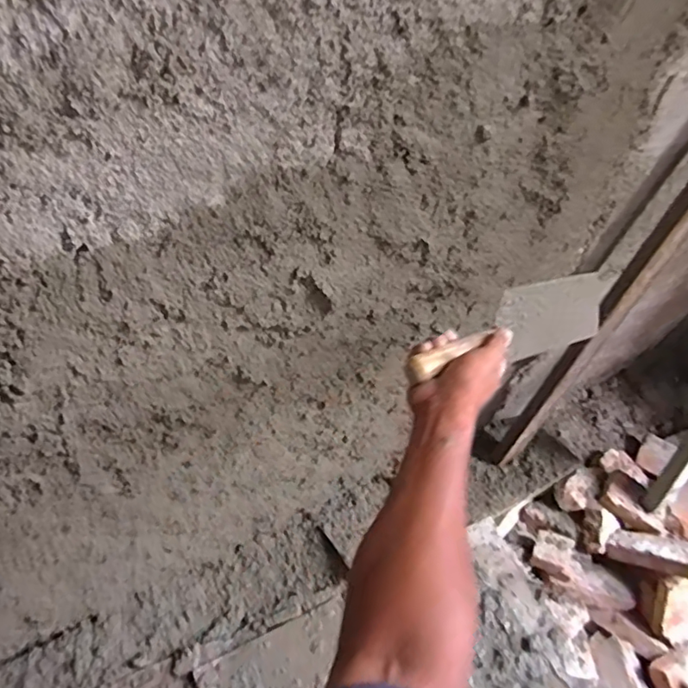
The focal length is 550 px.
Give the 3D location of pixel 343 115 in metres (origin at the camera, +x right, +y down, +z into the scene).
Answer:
(-0.001, -0.204, 0.498)

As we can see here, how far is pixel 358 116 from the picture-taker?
0.504 meters

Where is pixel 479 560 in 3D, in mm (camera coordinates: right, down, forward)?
(268, 430, 1098)

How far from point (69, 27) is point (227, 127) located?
131 mm

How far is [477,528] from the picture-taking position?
3.748 ft

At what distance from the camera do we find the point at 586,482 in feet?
3.972

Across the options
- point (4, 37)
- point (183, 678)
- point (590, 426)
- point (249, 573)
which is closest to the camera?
point (4, 37)

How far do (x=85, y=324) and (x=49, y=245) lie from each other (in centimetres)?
8.8

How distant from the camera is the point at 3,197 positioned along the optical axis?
408 millimetres

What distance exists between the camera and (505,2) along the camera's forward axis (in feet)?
1.588

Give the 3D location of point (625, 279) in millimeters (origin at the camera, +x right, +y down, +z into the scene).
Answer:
(445, -102, 889)

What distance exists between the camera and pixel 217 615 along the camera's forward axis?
110.9cm

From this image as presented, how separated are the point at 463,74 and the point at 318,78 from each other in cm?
14.8

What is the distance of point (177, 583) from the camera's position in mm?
1134

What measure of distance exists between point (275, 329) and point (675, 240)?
0.599 m

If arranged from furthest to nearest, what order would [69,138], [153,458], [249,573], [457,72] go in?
[249,573] → [153,458] → [457,72] → [69,138]

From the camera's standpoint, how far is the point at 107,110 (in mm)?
396

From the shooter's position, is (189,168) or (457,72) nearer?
(189,168)

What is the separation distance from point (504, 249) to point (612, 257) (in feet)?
1.010

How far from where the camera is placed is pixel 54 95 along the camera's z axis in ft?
1.221

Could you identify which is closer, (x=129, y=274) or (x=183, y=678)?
(x=129, y=274)

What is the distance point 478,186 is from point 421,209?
7.2 centimetres
